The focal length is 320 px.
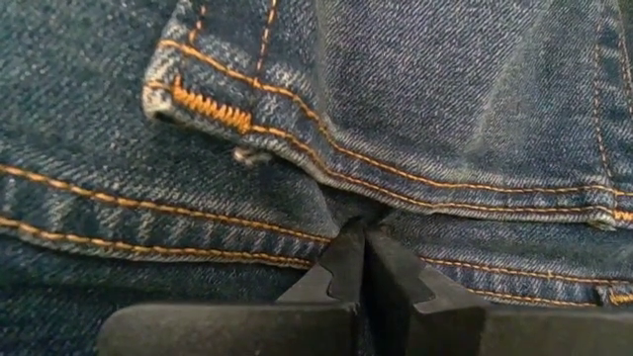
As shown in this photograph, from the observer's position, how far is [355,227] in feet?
0.308

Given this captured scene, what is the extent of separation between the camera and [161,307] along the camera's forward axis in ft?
0.113

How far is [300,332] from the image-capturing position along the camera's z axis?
35 mm

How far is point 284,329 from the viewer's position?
35 millimetres

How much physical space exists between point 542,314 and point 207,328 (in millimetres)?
36

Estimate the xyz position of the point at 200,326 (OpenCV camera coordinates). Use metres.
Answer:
(-0.013, 0.016, 0.035)

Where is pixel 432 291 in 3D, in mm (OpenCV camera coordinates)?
(21, 20, 59)

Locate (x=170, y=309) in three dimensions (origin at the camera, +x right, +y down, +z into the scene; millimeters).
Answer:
(-16, 14, 34)

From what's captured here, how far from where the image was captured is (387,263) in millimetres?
73

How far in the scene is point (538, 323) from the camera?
0.034 metres

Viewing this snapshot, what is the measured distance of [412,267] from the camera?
2.77 inches

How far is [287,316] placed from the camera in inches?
1.35

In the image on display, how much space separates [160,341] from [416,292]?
0.043 metres

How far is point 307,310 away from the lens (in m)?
0.035
